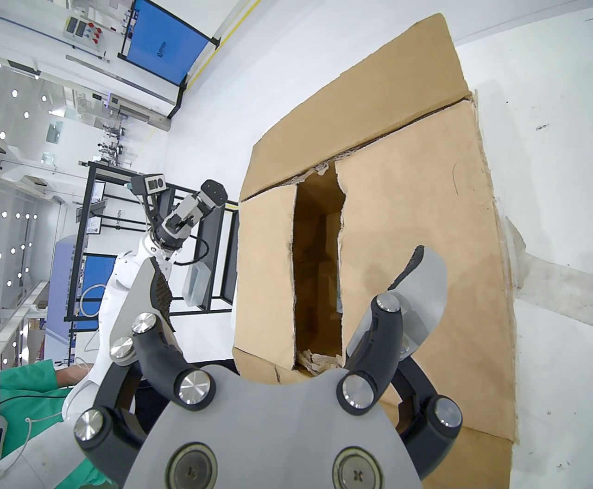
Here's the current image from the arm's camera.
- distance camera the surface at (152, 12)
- 250.6 cm
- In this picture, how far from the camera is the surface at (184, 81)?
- 385.4 cm
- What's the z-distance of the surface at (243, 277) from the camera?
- 34.5 cm
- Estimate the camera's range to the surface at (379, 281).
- 18.8 cm
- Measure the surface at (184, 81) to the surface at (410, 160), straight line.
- 492.6 cm
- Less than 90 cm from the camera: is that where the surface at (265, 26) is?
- nope
